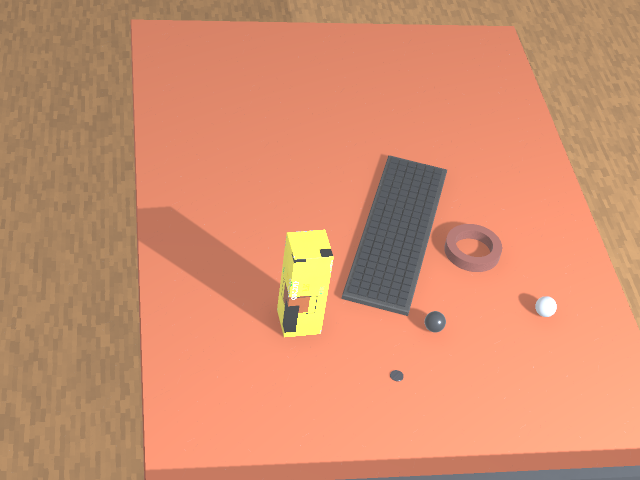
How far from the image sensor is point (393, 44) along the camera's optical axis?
290.4 centimetres

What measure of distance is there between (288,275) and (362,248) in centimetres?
28.6

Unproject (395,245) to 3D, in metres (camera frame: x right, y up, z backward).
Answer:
(0.149, -0.011, -2.384)

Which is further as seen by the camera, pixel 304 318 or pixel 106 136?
pixel 106 136

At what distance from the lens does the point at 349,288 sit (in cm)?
228.7

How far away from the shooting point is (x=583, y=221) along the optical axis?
2.522 m

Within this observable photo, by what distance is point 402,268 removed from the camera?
234.1 centimetres

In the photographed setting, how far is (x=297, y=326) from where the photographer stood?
86.23 inches

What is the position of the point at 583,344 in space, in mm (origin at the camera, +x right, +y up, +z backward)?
(497, -197, -2273)

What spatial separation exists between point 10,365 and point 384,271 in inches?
43.31

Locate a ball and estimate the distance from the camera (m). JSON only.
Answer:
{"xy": [435, 321], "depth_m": 2.226}

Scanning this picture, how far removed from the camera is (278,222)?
95.25 inches

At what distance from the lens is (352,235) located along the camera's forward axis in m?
2.416

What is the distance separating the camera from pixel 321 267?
6.861 ft

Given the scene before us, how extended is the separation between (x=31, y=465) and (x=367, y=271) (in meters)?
0.973

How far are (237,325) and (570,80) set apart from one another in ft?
7.227

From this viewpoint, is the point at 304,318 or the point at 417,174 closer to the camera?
the point at 304,318

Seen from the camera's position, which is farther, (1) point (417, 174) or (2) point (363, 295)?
(1) point (417, 174)
